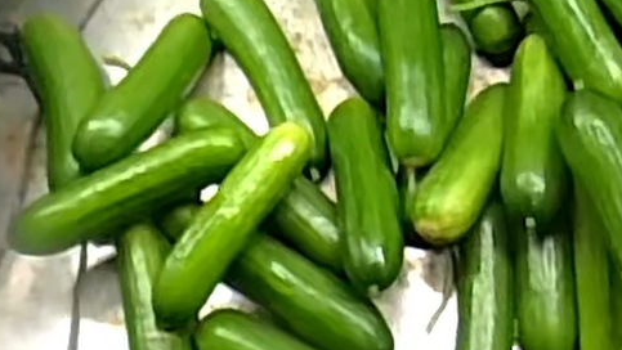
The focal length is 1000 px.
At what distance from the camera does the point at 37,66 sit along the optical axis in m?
0.554

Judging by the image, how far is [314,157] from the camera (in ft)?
1.677

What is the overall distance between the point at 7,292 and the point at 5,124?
9.1 centimetres

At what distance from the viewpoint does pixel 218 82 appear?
1.893ft

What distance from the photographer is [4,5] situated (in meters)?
0.594

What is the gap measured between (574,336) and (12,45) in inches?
13.19

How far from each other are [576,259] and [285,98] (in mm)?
171

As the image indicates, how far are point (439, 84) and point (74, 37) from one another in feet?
0.668

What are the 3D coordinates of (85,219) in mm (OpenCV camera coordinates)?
(-104, 21, 486)

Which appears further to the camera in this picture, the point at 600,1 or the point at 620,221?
the point at 600,1

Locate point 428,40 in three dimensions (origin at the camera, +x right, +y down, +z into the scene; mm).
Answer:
(58, -66, 494)

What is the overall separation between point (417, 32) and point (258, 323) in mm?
161

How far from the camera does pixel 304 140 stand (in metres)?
0.486

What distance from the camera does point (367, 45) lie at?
52.3 cm

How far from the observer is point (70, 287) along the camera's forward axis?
53.2 centimetres

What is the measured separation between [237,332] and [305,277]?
1.62 inches

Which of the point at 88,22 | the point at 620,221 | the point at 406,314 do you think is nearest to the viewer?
the point at 620,221

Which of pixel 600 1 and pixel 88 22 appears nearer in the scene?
pixel 600 1

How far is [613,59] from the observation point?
1.506 feet

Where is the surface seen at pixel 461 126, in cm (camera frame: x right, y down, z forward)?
(7.5, -2.4, 49.3)

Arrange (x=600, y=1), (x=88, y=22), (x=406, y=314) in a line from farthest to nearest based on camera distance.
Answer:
1. (x=88, y=22)
2. (x=406, y=314)
3. (x=600, y=1)

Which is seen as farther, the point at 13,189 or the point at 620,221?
the point at 13,189

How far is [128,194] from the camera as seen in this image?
484mm
